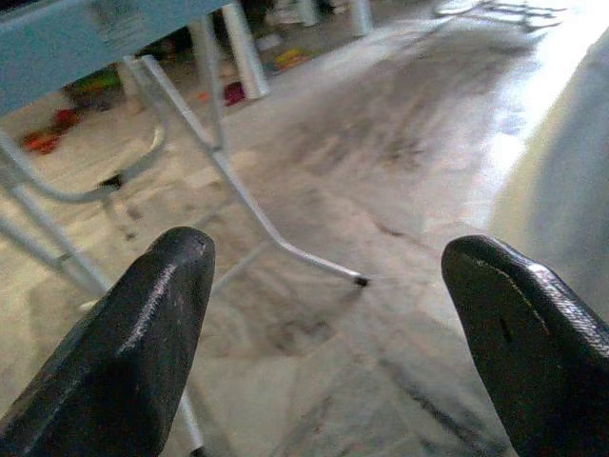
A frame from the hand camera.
Q1. Check which of the spot at x=188, y=350 and the spot at x=310, y=377 is farther from the camera.
A1. the spot at x=310, y=377

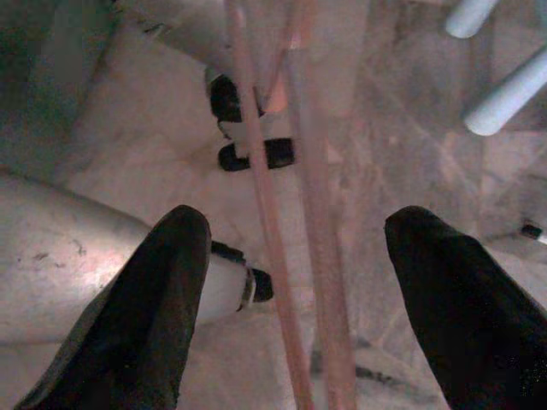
Q2. Check which of the spot at x=260, y=353 and the spot at x=407, y=72 is farther from the camera.
A2. the spot at x=407, y=72

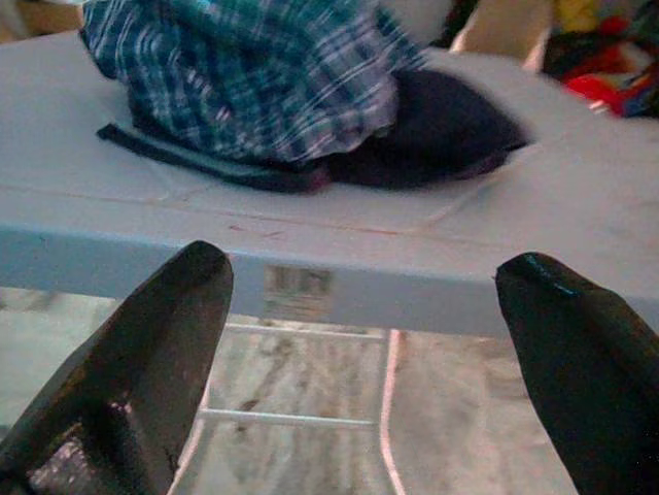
Q3. Check which of the spot at x=374, y=108 and the spot at x=299, y=458 is farther from the camera.
A3. the spot at x=299, y=458

